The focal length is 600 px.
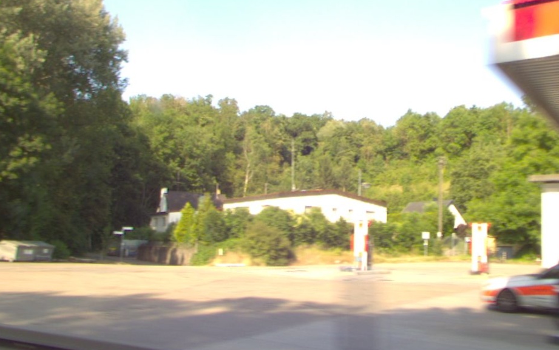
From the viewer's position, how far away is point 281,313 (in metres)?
14.8

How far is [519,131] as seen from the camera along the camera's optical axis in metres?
60.6

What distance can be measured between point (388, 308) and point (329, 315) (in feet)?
8.19

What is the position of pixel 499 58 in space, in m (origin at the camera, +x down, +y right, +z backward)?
(-1.75, 3.48, -9.43)

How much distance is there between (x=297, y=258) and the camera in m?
47.9

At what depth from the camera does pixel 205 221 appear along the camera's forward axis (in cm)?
5553

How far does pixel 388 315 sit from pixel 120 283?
11.5m

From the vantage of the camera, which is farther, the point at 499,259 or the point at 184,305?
the point at 499,259

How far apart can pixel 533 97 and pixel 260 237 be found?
33570mm

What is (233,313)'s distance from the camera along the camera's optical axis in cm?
1443

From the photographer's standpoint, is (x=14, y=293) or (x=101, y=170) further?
(x=101, y=170)

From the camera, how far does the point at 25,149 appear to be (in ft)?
145

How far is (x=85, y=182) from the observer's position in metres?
62.5

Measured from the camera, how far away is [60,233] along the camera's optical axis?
2348 inches

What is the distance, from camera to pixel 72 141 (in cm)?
5888

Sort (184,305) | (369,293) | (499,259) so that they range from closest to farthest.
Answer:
(184,305) < (369,293) < (499,259)

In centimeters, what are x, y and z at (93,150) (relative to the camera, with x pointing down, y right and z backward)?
(-242, -1979, -6403)

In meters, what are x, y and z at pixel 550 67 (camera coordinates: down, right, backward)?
(-1.78, 4.70, -10.32)

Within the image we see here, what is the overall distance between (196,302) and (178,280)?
8.40 metres

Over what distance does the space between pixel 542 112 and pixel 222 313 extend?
335 inches

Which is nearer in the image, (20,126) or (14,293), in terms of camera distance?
(14,293)

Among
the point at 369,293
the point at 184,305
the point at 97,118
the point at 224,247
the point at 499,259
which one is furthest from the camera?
the point at 97,118

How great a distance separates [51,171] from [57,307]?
139 ft
